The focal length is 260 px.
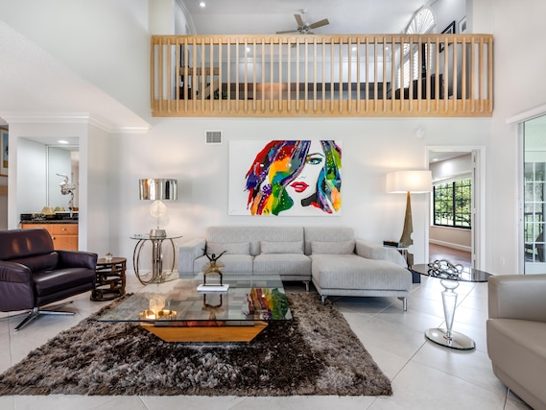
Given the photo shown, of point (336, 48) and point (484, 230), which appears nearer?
point (484, 230)

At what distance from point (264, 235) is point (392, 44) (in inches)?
140

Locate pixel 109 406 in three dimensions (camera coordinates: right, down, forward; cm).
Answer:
(-90, 110, 140)

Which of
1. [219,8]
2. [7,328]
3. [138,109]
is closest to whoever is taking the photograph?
[7,328]

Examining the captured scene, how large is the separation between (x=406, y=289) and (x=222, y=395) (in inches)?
82.6

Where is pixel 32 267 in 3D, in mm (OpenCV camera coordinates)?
(-2507, 647, 2615)

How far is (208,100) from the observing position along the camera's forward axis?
4.05 metres

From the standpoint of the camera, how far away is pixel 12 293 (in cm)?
226

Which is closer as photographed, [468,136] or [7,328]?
[7,328]

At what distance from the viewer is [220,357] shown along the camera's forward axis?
182 centimetres

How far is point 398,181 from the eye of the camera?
12.2 feet

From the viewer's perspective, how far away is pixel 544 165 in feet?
11.7

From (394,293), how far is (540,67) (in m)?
3.40

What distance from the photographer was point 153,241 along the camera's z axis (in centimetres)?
377

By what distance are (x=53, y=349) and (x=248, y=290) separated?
1.53m

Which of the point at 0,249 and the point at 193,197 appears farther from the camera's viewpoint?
the point at 193,197

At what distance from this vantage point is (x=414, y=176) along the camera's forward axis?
364cm

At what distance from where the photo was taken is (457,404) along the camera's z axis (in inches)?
58.7

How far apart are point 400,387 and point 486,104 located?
14.5 ft

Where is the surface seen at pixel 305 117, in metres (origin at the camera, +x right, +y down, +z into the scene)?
(0.51, -1.40, 4.19)

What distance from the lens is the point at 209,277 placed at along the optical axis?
270 centimetres

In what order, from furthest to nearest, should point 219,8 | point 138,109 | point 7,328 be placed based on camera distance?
point 219,8
point 138,109
point 7,328

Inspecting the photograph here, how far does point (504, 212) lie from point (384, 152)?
1.90m
